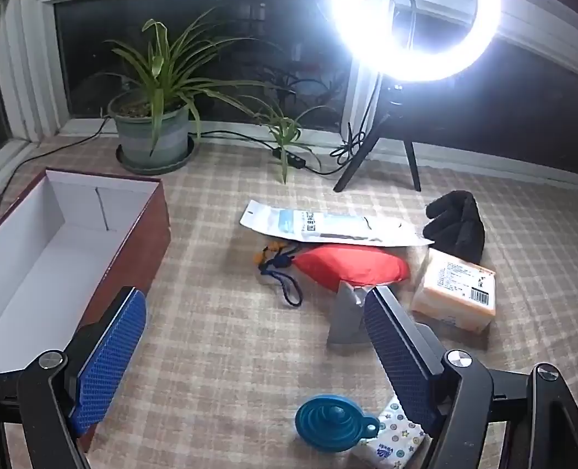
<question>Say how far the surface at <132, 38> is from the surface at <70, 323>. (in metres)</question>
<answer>0.546 metres</answer>
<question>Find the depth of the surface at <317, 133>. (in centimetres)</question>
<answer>69.4 centimetres</answer>
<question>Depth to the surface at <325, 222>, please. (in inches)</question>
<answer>17.5 inches</answer>
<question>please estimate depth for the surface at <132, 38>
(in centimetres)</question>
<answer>54.2 centimetres</answer>
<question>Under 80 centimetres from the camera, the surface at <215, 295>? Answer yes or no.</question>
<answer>Yes</answer>
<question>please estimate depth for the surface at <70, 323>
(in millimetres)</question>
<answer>327 millimetres</answer>
